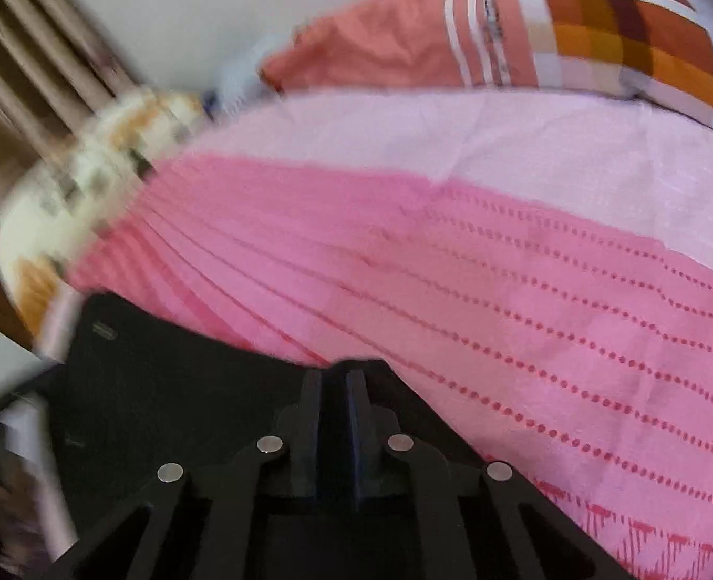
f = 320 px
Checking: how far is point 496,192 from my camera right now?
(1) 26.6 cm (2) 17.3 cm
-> 2
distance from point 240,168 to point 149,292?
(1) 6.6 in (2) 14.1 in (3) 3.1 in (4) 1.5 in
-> 1
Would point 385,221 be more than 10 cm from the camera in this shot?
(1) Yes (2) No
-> 1
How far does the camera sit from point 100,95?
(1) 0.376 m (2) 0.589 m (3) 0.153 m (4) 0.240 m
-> 2
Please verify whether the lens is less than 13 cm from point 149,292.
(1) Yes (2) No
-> 2
